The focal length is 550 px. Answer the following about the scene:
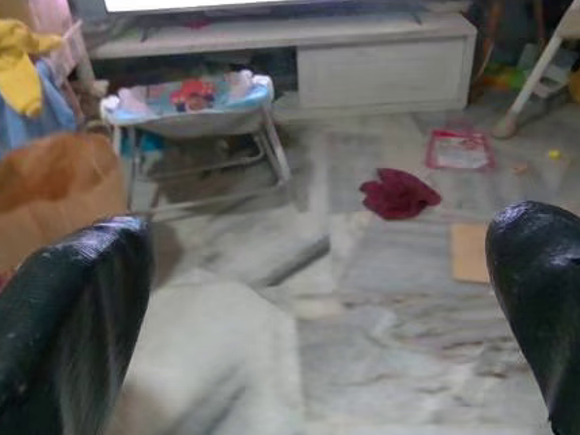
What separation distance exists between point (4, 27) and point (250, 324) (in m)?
0.867

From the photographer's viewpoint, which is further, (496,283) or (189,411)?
(189,411)

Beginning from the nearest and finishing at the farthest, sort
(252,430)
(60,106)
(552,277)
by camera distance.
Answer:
(552,277) < (252,430) < (60,106)

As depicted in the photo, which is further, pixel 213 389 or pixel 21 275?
pixel 213 389

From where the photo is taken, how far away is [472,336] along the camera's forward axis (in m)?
1.085

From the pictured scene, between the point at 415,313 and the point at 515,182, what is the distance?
59.9cm

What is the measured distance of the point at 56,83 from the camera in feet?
4.403

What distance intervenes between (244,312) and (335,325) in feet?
0.642

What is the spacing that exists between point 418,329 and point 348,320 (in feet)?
0.459

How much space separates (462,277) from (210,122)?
0.658 metres

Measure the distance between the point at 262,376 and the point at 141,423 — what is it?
0.229 m

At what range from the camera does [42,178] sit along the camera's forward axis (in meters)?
1.145

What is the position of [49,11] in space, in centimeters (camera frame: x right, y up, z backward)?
(-62.7, 53.8, -142.6)

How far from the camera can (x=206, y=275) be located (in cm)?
127.2

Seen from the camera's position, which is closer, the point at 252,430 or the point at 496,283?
the point at 496,283

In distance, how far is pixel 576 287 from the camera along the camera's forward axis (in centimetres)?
7.4

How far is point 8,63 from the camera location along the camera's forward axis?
1.242 m

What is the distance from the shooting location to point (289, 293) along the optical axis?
47.71 inches

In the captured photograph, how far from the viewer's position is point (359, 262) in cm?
128.2

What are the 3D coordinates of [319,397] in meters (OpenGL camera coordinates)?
(0.053, -0.324, -0.993)

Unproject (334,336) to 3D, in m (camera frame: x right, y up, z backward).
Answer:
(0.088, -0.239, -1.104)

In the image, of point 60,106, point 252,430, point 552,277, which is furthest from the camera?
point 60,106

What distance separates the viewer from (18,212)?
964 mm
